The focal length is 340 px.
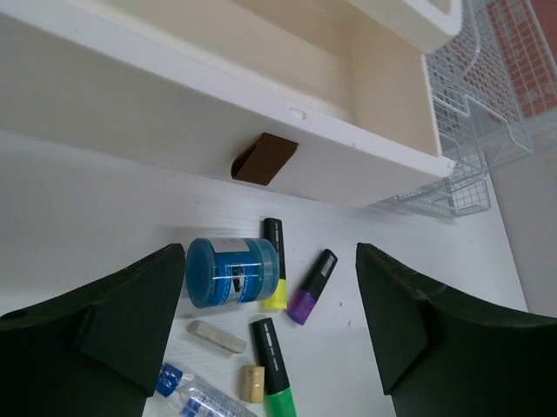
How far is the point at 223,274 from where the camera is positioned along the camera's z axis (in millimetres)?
294

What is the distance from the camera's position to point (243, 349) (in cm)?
33.0

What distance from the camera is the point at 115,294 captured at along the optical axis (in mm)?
90

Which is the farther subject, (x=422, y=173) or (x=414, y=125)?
(x=414, y=125)

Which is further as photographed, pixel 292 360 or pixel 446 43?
pixel 292 360

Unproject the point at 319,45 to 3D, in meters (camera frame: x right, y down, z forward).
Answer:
(0.032, -0.139, 0.279)

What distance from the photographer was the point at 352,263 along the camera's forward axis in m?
0.477

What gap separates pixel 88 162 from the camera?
1.038ft

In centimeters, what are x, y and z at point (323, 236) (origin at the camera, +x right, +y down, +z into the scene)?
(5.7, 3.1, 45.9)

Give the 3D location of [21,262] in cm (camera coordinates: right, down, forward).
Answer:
(-20.6, 3.9, 26.7)

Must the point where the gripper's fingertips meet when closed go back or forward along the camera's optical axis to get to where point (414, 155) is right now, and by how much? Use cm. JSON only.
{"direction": "forward", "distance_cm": 5.3}

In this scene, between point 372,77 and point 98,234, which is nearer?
point 372,77

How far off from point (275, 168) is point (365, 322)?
1.132 ft

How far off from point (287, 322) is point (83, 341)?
13.06 inches

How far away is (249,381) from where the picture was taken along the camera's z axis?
330 millimetres

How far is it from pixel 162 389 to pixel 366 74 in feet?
1.025

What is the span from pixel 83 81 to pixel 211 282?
199mm

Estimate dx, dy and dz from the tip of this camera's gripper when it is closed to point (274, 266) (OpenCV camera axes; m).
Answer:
(0.000, 0.034, 0.177)

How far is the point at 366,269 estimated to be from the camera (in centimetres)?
13.3

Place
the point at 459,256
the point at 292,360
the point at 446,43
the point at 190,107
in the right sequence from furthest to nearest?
the point at 459,256, the point at 292,360, the point at 446,43, the point at 190,107

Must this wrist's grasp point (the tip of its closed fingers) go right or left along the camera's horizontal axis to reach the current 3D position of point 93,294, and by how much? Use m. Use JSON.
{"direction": "left", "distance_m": 0.043}

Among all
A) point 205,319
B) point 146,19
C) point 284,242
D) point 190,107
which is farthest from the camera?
point 284,242

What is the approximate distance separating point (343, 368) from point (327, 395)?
38mm

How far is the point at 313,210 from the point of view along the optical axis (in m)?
0.464

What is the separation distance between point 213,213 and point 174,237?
2.08 inches

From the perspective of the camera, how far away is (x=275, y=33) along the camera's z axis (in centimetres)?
25.5

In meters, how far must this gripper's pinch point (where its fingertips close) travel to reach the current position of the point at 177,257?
0.038
